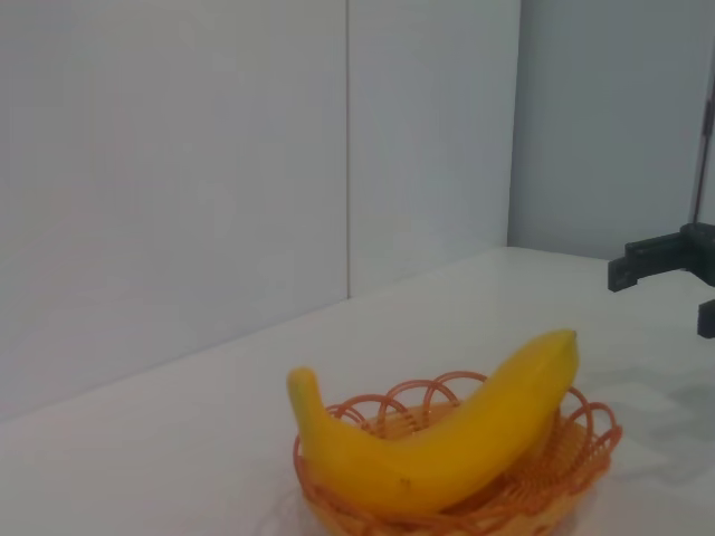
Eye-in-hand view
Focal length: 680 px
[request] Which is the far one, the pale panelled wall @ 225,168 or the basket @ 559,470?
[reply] pale panelled wall
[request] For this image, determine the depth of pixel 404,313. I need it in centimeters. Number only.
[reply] 67.8
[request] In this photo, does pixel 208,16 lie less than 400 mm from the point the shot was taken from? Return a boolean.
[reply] False
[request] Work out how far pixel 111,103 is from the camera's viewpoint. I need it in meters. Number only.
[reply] 0.468
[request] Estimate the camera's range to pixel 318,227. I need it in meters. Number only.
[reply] 0.655
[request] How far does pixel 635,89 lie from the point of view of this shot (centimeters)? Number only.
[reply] 85.9
